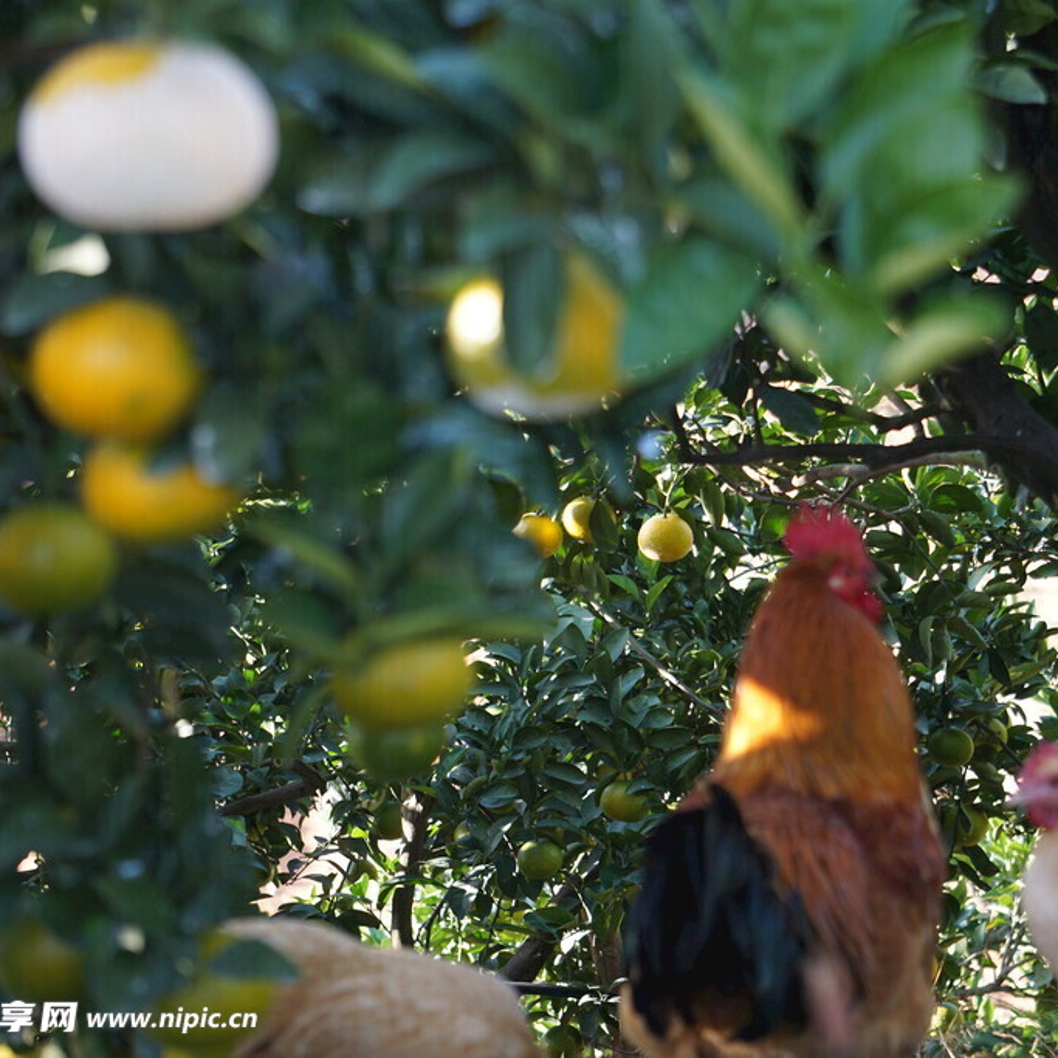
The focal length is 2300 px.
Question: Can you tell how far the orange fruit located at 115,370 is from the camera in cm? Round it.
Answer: 87 cm

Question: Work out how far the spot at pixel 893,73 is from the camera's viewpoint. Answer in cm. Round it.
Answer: 82 cm

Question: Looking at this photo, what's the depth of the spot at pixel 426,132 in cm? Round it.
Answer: 85 cm

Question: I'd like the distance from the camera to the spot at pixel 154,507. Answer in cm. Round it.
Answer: 91 cm

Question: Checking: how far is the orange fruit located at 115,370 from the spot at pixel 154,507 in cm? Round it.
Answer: 6 cm

